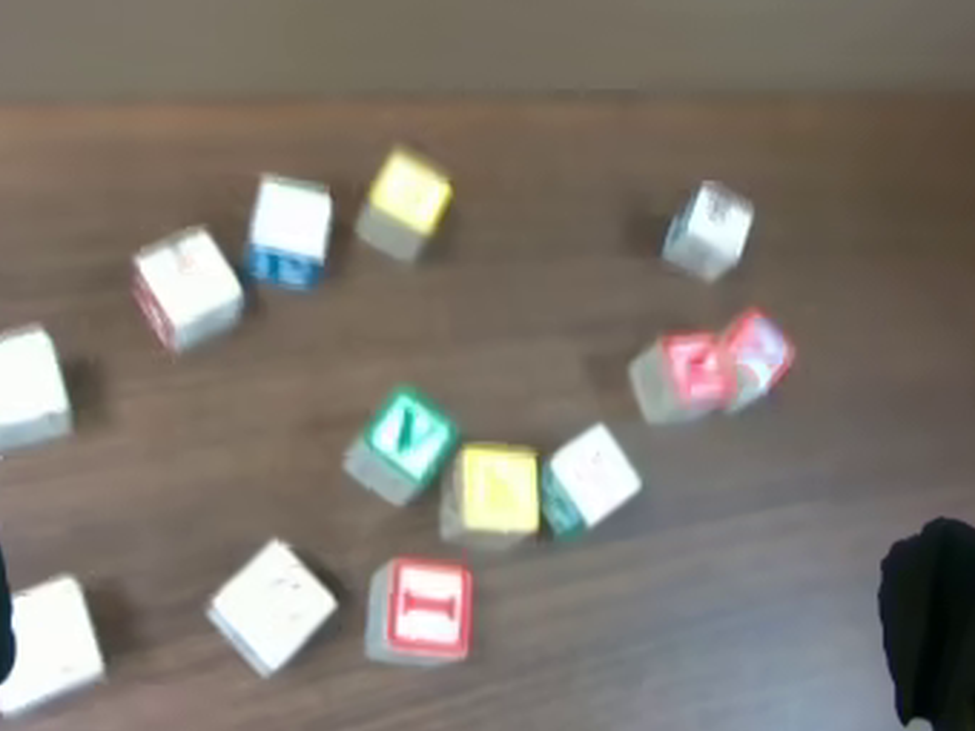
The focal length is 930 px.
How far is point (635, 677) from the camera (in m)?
0.368
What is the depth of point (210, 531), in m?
0.347
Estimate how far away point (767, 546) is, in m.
0.417
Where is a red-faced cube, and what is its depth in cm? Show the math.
Position in the image: (420, 609)
Edge pixels: (420, 560), (420, 663)
Apparent size = 663 − 560 = 103 px
True size ≈ 3.4 cm
Depth = focal length × true size / apparent size = 930 × 3.4 / 103 = 30.7 cm
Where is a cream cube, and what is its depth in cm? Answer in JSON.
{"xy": [7, 365], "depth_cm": 32.5}
